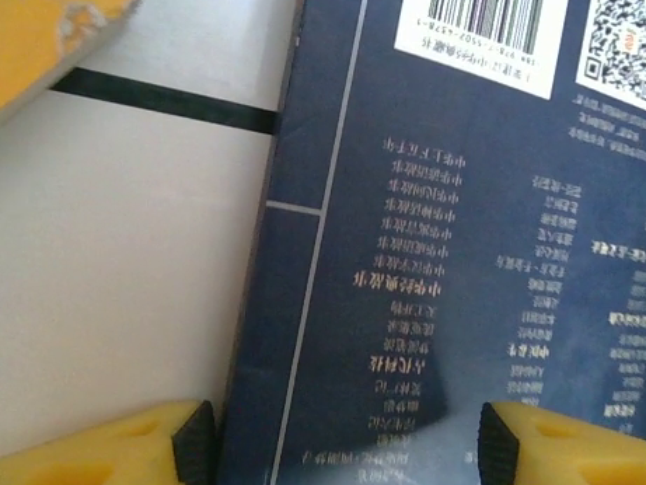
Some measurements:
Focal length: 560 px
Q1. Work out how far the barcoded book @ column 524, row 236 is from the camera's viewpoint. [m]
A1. 0.100 m

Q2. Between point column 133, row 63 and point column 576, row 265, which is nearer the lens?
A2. point column 133, row 63

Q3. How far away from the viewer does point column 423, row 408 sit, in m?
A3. 0.097 m

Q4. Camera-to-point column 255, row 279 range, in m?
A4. 0.086 m

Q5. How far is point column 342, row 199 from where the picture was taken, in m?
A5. 0.089 m

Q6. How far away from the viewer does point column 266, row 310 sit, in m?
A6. 0.087 m

